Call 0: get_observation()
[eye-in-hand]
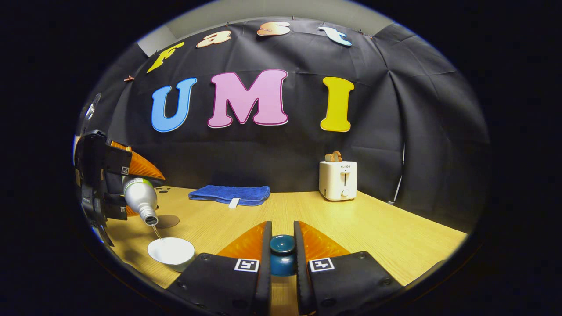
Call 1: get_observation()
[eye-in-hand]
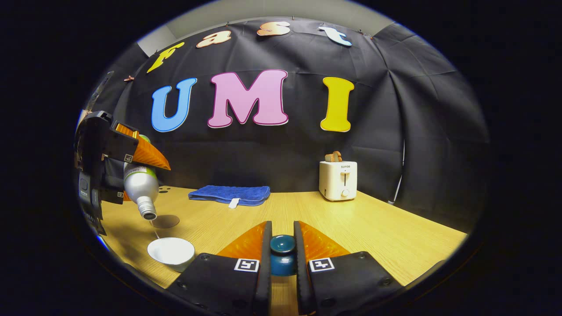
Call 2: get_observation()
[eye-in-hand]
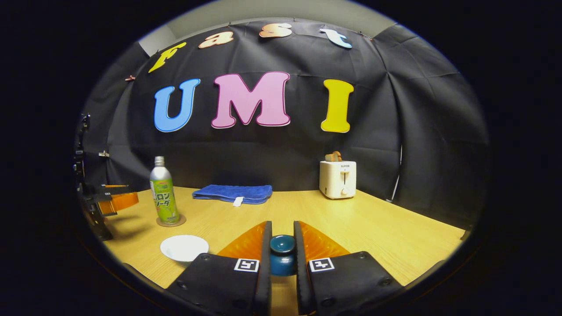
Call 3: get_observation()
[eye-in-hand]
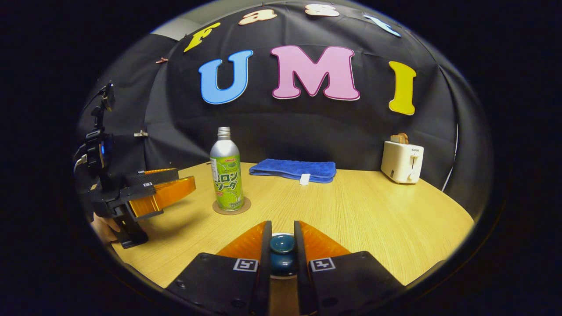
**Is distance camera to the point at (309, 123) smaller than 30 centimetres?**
No

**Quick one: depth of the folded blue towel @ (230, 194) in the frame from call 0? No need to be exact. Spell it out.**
Sixty centimetres

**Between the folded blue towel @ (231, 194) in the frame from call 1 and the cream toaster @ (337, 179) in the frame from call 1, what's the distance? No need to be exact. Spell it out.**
Forty-six centimetres

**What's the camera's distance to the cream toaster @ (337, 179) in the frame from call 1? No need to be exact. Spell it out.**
Forty-nine centimetres

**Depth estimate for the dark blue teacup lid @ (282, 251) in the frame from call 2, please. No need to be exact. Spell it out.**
Nine centimetres

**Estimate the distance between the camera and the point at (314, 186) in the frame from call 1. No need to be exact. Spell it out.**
Seventy-three centimetres

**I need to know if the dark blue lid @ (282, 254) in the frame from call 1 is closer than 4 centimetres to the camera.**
No

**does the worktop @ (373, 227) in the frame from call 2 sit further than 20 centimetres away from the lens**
Yes

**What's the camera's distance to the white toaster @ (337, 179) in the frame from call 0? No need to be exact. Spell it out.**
Forty-nine centimetres

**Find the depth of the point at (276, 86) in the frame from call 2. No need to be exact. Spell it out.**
Fifty-nine centimetres

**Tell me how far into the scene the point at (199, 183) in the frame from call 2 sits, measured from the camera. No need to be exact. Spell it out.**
Seventy centimetres

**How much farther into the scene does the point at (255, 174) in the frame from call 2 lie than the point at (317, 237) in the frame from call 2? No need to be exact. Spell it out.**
Sixty-one centimetres

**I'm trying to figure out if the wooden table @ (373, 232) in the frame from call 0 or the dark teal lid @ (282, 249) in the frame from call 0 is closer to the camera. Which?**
The dark teal lid

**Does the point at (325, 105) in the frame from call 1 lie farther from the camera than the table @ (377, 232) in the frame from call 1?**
Yes

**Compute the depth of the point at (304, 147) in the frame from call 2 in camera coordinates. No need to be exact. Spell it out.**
Sixty-nine centimetres

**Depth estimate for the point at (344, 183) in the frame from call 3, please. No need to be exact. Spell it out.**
Forty-nine centimetres

